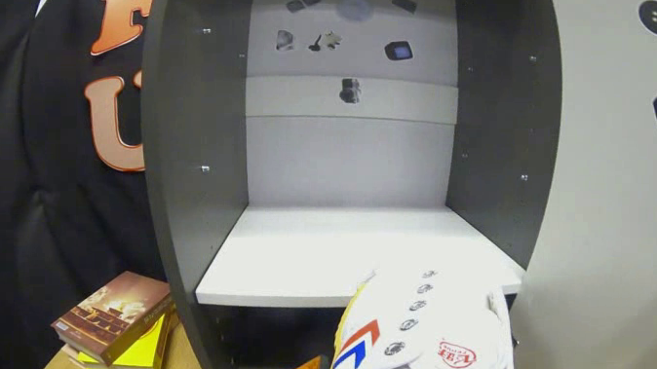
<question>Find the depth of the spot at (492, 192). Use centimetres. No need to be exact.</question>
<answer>Roughly 38 centimetres</answer>
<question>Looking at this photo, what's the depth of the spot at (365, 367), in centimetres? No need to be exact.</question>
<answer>Roughly 11 centimetres</answer>
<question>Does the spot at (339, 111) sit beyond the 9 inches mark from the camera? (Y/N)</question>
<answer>Y</answer>
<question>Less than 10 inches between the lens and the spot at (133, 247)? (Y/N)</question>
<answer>N</answer>
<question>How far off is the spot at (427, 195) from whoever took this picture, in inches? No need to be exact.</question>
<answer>Roughly 21 inches</answer>
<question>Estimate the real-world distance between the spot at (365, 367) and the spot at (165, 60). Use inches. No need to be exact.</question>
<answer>Roughly 10 inches</answer>
